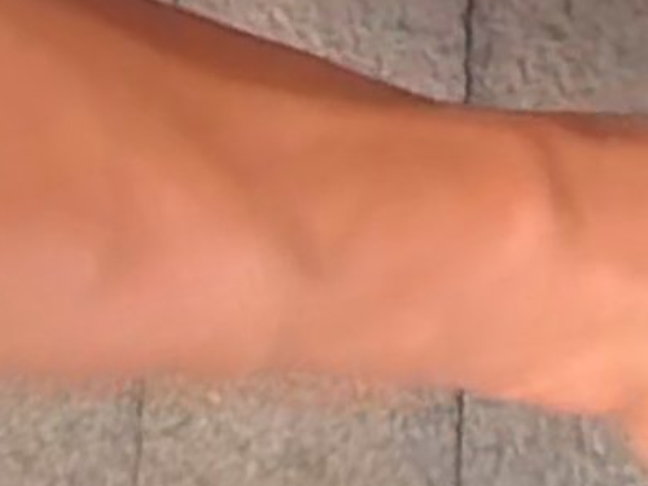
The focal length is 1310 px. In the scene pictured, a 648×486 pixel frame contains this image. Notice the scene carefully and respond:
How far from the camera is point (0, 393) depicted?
0.396 metres

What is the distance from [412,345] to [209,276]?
0.040 m

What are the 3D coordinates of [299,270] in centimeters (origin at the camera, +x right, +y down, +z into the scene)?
(-0.4, 0.4, 21.0)

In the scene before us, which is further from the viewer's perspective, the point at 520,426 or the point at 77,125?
the point at 520,426

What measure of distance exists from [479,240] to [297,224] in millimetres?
30

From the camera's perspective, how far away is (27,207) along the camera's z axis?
0.627 feet

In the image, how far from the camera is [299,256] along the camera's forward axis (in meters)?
0.209

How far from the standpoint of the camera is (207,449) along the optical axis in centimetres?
40.4

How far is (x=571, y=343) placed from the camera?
0.769 feet

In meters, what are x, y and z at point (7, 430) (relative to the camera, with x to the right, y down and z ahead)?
(-0.097, 0.058, 0.393)

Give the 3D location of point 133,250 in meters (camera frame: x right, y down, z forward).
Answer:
(-0.029, 0.001, 0.200)

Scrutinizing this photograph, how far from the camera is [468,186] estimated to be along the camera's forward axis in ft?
0.714

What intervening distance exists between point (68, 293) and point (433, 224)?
0.195 feet

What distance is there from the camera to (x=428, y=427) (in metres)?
0.422

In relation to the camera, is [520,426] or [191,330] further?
[520,426]

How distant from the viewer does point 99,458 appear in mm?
396

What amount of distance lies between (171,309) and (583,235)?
6.9cm

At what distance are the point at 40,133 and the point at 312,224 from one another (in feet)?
0.149

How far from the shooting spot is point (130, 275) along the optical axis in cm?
20.1
